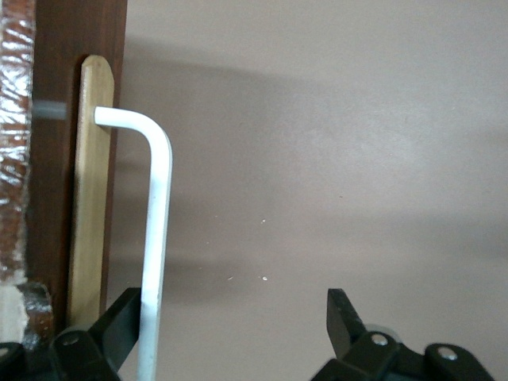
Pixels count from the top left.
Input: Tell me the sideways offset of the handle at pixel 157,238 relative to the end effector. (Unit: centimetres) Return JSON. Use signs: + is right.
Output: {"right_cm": -3.0}
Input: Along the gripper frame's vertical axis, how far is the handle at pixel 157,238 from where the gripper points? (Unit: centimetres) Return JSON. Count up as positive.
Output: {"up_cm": 4.7}
